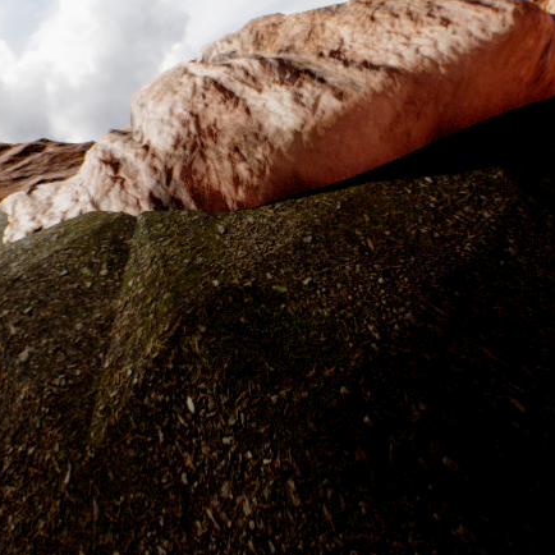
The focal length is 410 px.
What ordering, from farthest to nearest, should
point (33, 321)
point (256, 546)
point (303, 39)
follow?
point (303, 39) → point (33, 321) → point (256, 546)

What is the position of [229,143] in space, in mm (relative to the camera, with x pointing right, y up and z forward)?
(-525, 1483, 4419)

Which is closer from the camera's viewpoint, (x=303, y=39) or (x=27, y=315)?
(x=27, y=315)

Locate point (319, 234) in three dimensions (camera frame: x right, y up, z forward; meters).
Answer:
(0.37, 0.40, 3.64)

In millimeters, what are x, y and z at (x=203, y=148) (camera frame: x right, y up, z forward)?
(-819, 1449, 4488)

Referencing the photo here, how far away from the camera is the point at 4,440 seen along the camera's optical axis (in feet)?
10.2

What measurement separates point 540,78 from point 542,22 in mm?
616

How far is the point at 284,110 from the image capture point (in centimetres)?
449

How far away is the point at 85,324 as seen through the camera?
3.54 meters

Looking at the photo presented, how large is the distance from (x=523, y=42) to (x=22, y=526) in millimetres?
6391

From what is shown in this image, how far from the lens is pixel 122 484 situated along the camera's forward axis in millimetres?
2711

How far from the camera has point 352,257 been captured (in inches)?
136

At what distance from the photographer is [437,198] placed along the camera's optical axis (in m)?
3.81

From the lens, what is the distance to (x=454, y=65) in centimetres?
438

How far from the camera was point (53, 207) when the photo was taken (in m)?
5.01

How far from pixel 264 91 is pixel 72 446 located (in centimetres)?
409

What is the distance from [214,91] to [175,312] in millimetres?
3096

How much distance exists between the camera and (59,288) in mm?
3823

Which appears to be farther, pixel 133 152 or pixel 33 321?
pixel 133 152

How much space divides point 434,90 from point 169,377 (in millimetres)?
3955

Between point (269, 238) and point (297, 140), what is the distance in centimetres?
127

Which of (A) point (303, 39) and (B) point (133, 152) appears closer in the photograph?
(B) point (133, 152)

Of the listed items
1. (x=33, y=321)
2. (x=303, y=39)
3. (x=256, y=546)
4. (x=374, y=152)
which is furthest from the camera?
(x=303, y=39)
